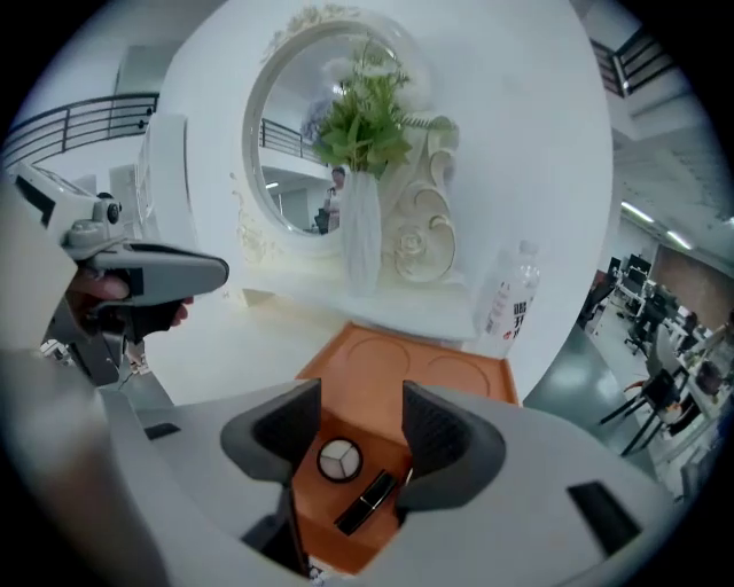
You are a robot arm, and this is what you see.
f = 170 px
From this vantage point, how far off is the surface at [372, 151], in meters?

0.191 m

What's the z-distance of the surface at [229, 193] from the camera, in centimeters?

44.6 cm

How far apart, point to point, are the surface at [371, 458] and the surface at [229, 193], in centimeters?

75.9 cm

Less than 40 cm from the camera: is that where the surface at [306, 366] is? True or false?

True

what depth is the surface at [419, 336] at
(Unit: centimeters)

24.7 cm

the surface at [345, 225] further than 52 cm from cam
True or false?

False

